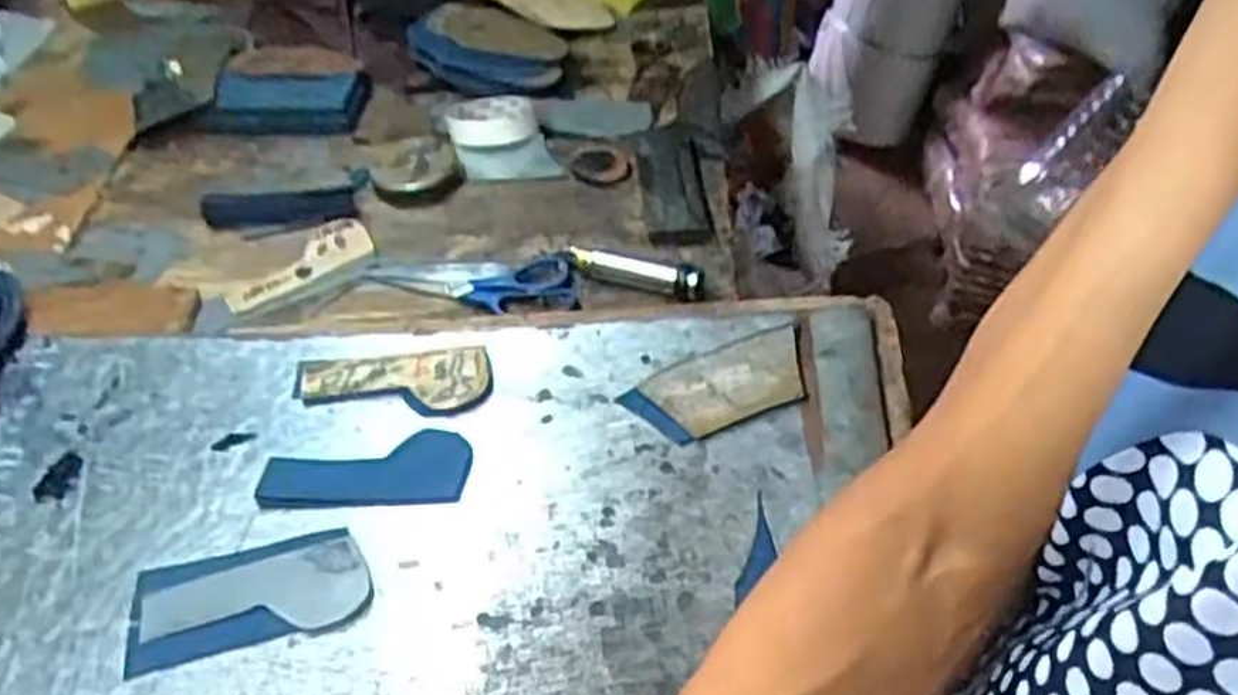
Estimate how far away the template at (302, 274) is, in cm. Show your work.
Opposite edges: (229, 312), (368, 231)
Actual size across the view ≈ 13.5 cm
Size in pixels = √((368 - 229)² + (312 - 231)²) = 161 px
Focal length ≈ 970 px
Distance = focal length · actual size / size in pixels = 970 · 13.5 / 161 = 81.3 cm
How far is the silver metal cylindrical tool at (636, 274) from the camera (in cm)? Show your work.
Opposite edges: (570, 261), (705, 284)
Actual size across the view ≈ 11.0 cm
Size in pixels = √((705 - 570)² + (284 - 261)²) = 137 px
Distance = focal length · actual size / size in pixels = 970 · 11.0 / 137 = 77.9 cm
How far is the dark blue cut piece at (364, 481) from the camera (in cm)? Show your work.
Opposite edges: (261, 474), (472, 464)
Actual size across the view ≈ 13.8 cm
Size in pixels = √((472 - 261)² + (474 - 464)²) = 211 px
Distance = focal length · actual size / size in pixels = 970 · 13.8 / 211 = 63.4 cm
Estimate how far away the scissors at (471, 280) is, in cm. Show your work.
Opposite edges: (364, 279), (572, 267)
Actual size across the view ≈ 16.9 cm
Size in pixels = √((572 - 364)² + (279 - 267)²) = 208 px
Distance = focal length · actual size / size in pixels = 970 · 16.9 / 208 = 78.8 cm
